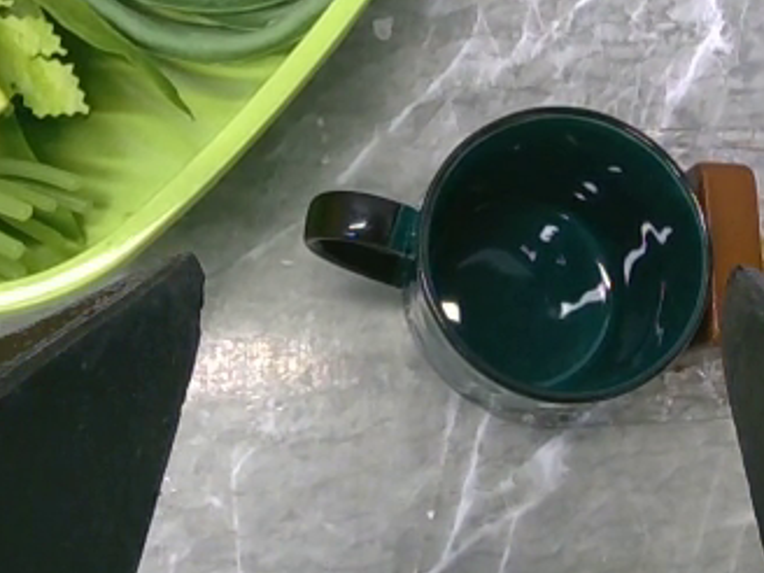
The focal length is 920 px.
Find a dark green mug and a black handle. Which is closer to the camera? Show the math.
Dark green mug: at (548, 264), depth ≈ 34.4 cm
Black handle: at (362, 234), depth ≈ 27.3 cm
Depths: 27.3 < 34.4
Answer: black handle
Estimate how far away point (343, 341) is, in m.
0.34
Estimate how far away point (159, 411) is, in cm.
13.2
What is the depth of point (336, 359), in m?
0.33
